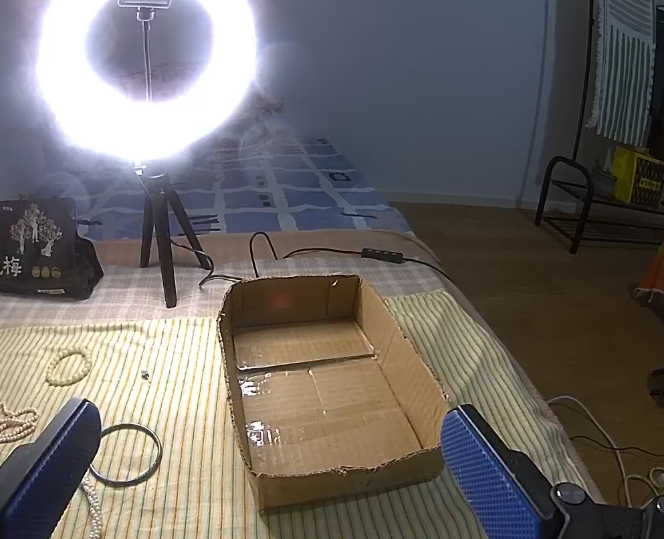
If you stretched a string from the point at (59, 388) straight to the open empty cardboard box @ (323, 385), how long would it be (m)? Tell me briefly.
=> It comes to 0.293 m.
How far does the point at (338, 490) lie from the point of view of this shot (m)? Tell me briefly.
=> I'd say 0.280 m.
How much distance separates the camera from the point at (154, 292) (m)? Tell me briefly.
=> Around 0.555 m.
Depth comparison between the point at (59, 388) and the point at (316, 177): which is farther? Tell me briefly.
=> The point at (316, 177) lies farther out.
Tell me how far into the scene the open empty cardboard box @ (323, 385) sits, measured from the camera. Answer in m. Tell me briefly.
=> About 0.419 m from the camera.
